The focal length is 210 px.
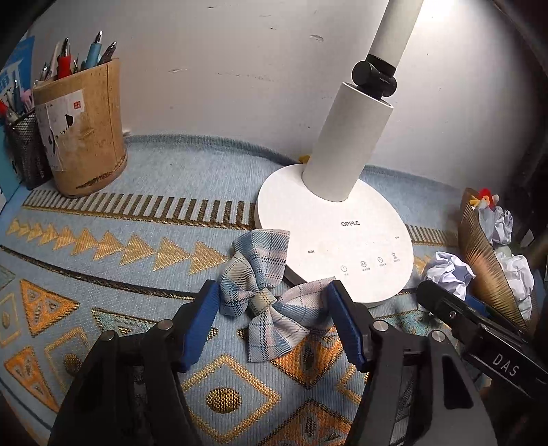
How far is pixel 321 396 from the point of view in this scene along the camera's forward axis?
0.313 ft

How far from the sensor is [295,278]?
0.134 m

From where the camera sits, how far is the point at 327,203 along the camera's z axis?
183 mm

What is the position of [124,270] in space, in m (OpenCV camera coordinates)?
(-0.102, 0.029, 0.118)

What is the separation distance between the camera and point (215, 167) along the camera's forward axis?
20.5 centimetres

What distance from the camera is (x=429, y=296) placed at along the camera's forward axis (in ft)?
0.366

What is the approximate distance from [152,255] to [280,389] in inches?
4.77

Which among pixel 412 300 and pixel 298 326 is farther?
pixel 412 300

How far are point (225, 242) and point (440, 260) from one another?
0.590ft

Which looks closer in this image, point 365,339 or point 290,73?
point 365,339

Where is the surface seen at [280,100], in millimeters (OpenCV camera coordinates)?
(9, -133, 190)

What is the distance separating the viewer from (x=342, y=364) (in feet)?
0.363

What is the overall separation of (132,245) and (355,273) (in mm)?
165

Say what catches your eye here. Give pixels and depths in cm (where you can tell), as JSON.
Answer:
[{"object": "plaid bow", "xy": [263, 295], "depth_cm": 11.4}, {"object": "cardboard pen holder", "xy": [85, 137]}]

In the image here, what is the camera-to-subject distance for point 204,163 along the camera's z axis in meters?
0.205

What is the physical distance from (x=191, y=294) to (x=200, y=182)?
0.358 ft

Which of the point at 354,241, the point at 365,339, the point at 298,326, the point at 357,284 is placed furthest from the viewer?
the point at 354,241

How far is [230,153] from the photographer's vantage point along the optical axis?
22.2 cm
